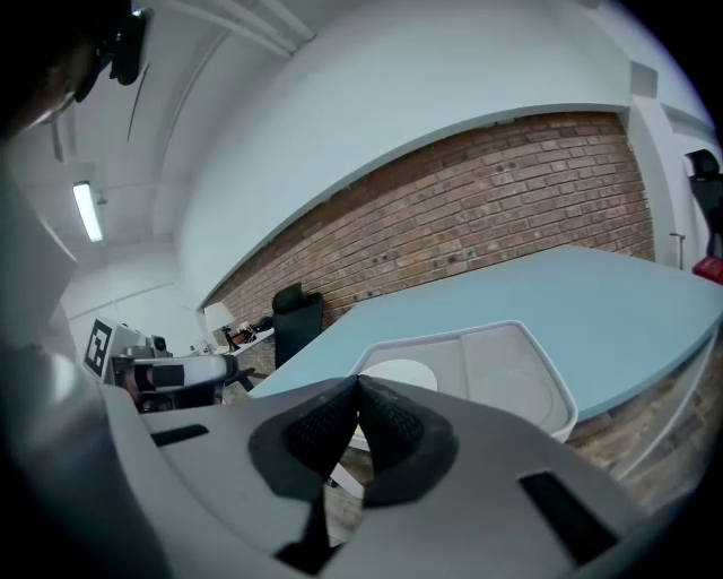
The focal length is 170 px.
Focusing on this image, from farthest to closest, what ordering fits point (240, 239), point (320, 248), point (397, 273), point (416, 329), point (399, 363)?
1. point (240, 239)
2. point (320, 248)
3. point (397, 273)
4. point (416, 329)
5. point (399, 363)

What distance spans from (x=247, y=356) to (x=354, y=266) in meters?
2.40

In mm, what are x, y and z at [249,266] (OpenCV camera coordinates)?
(-1146, -274, 1559)

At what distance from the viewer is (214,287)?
1815 mm

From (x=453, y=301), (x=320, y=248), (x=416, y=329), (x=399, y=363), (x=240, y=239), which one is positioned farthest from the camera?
(x=240, y=239)

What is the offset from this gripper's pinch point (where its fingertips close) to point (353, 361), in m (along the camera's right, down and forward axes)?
(-0.013, 0.121, 0.312)

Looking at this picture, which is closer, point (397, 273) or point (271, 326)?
point (397, 273)

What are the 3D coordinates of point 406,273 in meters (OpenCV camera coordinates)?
(0.253, -0.112, 0.935)

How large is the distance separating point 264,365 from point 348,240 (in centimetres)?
213.1

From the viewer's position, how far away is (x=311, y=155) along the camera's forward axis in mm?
828

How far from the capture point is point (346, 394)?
0.09 metres

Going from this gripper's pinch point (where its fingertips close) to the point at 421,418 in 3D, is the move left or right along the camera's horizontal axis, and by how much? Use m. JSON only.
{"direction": "right", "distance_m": 0.032}

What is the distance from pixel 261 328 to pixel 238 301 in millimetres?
820

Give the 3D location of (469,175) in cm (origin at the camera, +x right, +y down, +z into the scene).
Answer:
(53.2, -57.6, 65.8)

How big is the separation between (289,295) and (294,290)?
5.8 centimetres

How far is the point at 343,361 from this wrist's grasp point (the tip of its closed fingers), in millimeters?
351

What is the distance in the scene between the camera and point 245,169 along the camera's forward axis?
1056 mm

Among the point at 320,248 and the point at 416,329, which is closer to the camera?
the point at 416,329

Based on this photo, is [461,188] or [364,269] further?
[364,269]

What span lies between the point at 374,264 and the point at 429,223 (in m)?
0.38

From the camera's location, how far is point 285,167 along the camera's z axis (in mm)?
918

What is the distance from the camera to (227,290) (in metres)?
1.94

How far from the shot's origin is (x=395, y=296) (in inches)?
34.58

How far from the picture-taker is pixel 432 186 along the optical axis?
750 millimetres

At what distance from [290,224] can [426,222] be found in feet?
3.11

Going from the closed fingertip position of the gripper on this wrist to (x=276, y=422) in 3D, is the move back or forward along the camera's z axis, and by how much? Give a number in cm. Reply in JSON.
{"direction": "back", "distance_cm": 5.4}

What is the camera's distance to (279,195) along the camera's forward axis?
994 mm
